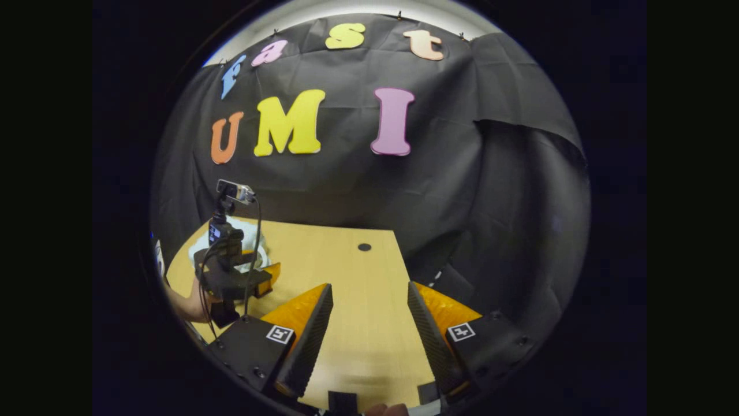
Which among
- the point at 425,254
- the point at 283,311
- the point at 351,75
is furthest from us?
the point at 425,254

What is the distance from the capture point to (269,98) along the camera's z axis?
59.0cm

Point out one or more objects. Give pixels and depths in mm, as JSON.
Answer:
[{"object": "counter", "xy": [346, 271], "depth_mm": 530}]

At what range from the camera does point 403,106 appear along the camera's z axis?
0.603 meters

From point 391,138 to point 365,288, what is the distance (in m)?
0.596

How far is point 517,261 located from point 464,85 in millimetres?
905

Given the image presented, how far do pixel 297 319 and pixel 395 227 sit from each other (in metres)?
0.731

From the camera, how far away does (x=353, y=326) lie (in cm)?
34.2

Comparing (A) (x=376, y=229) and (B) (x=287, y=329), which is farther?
(A) (x=376, y=229)

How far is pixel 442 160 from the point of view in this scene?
27.45 inches

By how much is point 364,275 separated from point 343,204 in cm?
36.2

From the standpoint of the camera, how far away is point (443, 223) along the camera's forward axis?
80.3cm

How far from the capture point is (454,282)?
84.7 centimetres

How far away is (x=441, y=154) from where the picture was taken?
68.8 centimetres

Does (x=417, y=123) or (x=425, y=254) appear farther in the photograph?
(x=425, y=254)

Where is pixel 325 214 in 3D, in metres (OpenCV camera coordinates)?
(-0.197, 0.014, 0.784)

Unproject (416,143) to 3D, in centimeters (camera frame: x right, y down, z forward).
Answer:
(18.2, -30.7, 66.7)

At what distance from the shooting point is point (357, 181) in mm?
722
